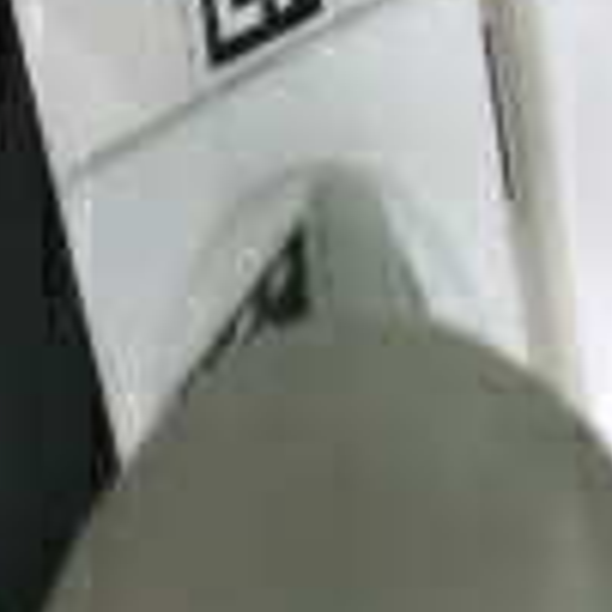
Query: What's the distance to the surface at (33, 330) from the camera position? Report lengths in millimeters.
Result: 193 mm
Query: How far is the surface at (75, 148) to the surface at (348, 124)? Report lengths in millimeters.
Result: 69 mm
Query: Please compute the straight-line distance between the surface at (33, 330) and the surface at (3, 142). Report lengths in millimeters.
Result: 22 mm
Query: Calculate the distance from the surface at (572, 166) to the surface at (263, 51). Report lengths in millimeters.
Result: 54 mm
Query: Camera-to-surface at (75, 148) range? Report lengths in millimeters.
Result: 175 mm
